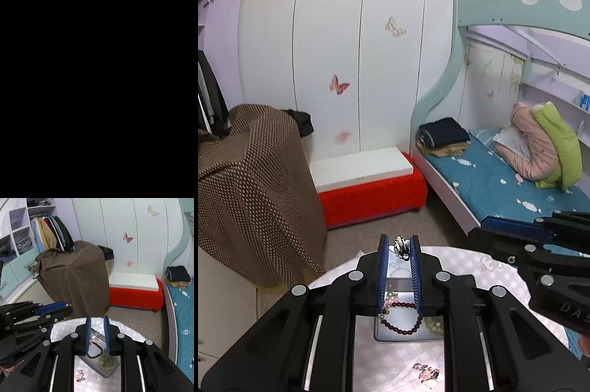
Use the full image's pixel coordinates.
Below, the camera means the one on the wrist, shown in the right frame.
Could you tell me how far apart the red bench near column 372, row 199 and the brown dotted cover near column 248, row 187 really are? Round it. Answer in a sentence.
As the crow flies, the red bench near column 372, row 199 to the brown dotted cover near column 248, row 187 is 79cm.
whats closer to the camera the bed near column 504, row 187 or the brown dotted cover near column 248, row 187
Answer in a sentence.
Comparing the bed near column 504, row 187 and the brown dotted cover near column 248, row 187, the smaller distance from the camera belongs to the brown dotted cover.
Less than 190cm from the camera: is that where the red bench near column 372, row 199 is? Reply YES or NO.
YES
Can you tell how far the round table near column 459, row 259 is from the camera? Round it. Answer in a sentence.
In camera coordinates, the round table near column 459, row 259 has a depth of 33cm.
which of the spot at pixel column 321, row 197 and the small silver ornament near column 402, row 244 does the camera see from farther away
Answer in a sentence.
Comparing the spot at pixel column 321, row 197 with the small silver ornament near column 402, row 244, the object at greater depth is the spot at pixel column 321, row 197.
